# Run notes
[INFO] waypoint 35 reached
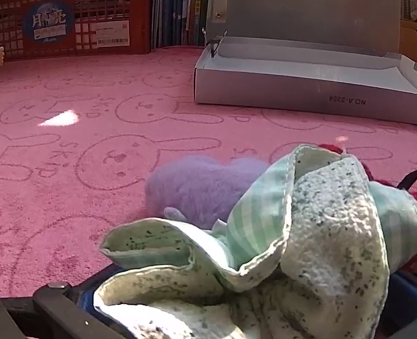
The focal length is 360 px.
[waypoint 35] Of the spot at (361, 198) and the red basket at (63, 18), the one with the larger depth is the red basket at (63, 18).
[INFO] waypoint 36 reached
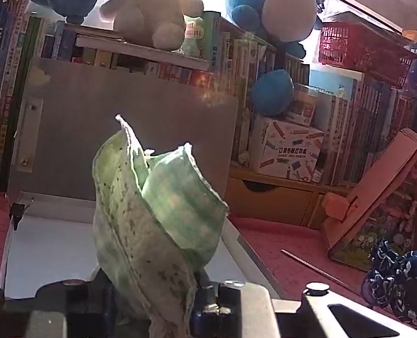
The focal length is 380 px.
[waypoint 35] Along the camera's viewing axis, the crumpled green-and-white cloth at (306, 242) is 4.2 in out.
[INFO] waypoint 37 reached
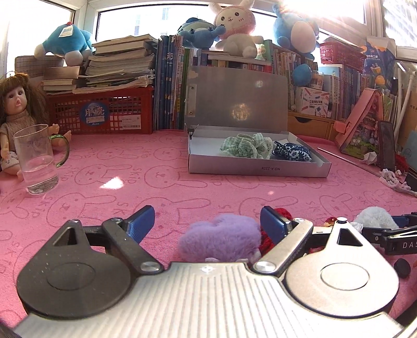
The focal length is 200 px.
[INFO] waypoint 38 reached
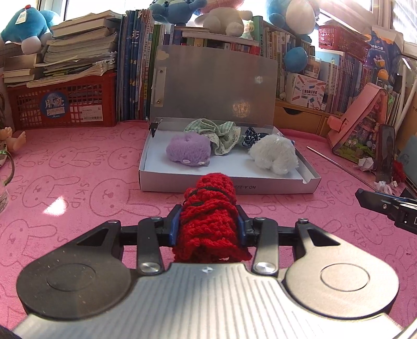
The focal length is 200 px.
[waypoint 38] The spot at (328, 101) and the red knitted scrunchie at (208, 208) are 24.2 in apart.
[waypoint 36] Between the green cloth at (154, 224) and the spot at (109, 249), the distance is 0.8 in.
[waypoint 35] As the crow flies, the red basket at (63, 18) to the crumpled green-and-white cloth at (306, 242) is 23.7 in.
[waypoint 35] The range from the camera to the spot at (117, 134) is 11.6 in.
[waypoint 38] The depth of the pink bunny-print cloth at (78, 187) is 9.7 in.
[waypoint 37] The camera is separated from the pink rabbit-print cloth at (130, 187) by 11.1 in.
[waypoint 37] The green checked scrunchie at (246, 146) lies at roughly 14.6 in from the camera.
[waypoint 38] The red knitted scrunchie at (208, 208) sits 4.8 in from the camera.
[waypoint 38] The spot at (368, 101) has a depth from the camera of 15.0 in.
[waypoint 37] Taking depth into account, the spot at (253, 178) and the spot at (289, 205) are 3.5 in apart.
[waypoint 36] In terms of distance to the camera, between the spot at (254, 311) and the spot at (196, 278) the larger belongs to the spot at (196, 278).
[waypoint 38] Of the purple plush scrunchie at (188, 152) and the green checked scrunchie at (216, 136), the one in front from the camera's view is the purple plush scrunchie.
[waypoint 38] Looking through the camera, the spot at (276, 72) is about 17.8 in away.
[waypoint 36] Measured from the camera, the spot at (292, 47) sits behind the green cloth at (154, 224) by 22.8 in.
